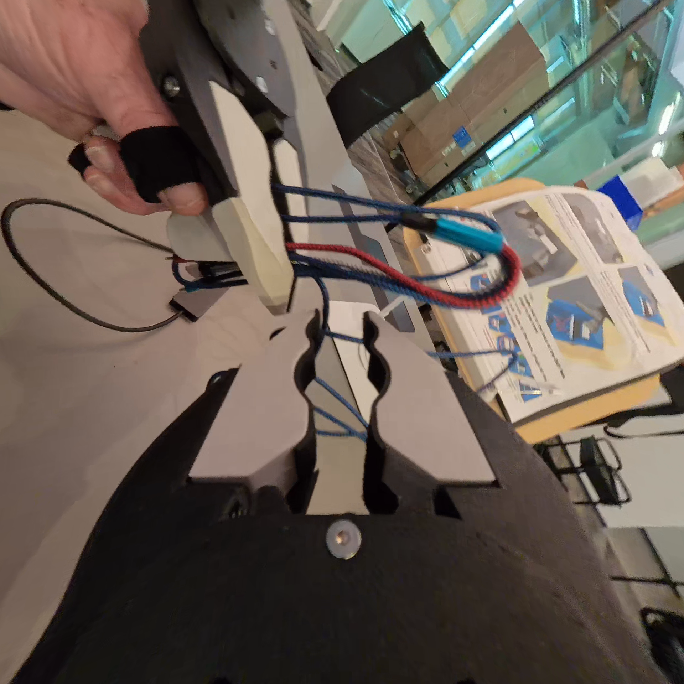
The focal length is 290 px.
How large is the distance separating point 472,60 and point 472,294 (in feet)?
22.883

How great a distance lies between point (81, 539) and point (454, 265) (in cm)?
43.5

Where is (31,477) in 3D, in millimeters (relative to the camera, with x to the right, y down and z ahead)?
(-200, 87, 185)

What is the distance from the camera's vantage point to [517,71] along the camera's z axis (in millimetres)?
2803

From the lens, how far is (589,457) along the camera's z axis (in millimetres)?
1590

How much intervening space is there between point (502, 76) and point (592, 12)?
2.442 m

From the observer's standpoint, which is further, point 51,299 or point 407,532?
point 51,299

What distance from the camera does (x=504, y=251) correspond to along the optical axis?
107 millimetres

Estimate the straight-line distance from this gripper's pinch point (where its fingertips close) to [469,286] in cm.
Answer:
28.1

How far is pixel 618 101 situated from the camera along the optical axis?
12.625 feet

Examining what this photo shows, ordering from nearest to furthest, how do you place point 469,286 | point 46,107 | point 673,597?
point 46,107 → point 469,286 → point 673,597

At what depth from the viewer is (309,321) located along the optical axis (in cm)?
12.0

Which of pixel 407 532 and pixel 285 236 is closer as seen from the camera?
pixel 407 532

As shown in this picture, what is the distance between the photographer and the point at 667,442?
3149 mm

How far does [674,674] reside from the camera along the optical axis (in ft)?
4.738

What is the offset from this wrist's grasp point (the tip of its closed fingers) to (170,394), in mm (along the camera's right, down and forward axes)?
(-157, 62, 108)

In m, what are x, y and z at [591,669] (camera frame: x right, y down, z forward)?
(0.032, 0.043, 0.037)

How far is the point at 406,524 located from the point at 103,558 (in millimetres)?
53

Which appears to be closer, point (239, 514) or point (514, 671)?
point (514, 671)

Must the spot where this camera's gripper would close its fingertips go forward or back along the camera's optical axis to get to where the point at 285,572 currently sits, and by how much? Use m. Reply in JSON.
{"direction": "back", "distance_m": 0.107}

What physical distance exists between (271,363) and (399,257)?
9.194 ft

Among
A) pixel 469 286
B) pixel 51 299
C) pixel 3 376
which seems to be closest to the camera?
pixel 3 376

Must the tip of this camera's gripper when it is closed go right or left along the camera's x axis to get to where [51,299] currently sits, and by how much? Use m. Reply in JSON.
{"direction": "left", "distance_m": 0.232}

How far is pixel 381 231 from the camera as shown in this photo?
769 millimetres

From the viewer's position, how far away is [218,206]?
11.6cm

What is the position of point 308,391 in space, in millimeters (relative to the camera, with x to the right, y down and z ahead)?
(-44, 65, 373)

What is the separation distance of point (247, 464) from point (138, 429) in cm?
22.6
